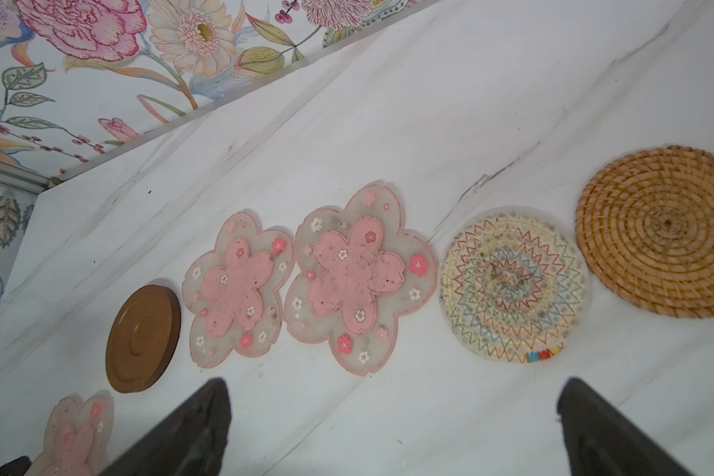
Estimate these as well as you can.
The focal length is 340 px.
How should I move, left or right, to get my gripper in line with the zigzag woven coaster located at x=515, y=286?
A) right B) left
A) right
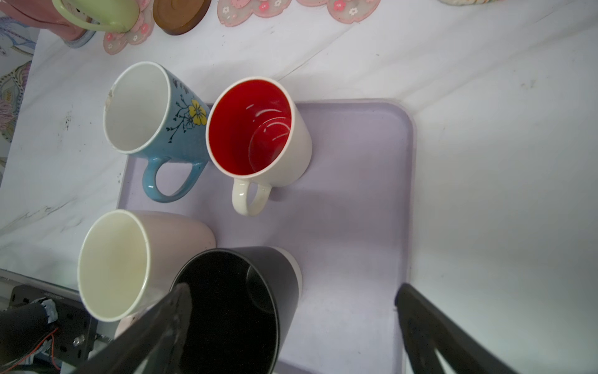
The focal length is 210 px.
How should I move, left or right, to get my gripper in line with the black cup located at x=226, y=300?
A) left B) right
A) left
